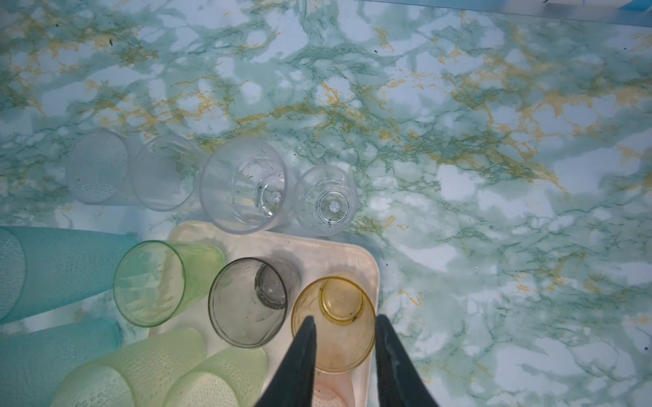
Does the end effector have to travel left to line up with the tray at [318, 256]? -> yes
Give the along-axis distance from the fingertip plane to the tray at [318, 256]. -> I'd say 157 millimeters.
